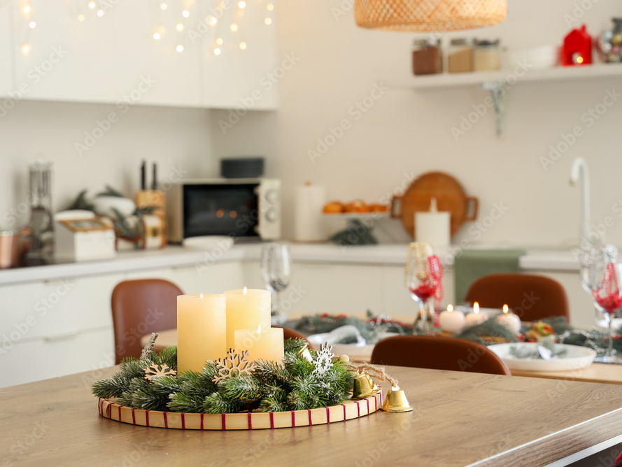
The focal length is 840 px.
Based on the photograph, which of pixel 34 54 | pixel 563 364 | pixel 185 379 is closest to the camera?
pixel 185 379

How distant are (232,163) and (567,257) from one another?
1.89 m

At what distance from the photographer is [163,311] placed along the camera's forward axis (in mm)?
2796

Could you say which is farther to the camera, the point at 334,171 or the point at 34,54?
the point at 334,171

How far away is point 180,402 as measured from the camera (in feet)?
3.32

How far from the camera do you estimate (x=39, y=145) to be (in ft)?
12.4

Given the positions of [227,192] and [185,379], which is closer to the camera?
[185,379]

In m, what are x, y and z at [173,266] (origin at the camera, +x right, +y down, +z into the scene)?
(-0.59, 0.14, 3.61)

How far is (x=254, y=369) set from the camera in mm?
1055

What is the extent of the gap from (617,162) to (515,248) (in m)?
0.55

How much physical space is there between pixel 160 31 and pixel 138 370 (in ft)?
9.55

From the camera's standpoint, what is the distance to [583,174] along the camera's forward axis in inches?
139

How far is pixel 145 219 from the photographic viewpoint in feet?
12.8

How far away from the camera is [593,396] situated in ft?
3.74

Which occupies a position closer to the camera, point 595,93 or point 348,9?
point 595,93

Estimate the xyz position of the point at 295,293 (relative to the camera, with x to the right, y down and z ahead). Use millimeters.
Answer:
(-71, 275, 3851)

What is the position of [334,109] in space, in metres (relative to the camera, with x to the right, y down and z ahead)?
(0.12, -0.63, 4.30)

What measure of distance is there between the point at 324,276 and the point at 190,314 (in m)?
2.69

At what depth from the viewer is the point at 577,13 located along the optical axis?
11.8 feet

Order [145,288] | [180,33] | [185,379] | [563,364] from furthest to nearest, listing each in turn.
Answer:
1. [180,33]
2. [145,288]
3. [563,364]
4. [185,379]

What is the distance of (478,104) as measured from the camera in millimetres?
3872

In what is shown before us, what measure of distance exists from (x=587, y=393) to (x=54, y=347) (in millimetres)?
2442

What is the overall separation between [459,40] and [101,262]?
1.79 m
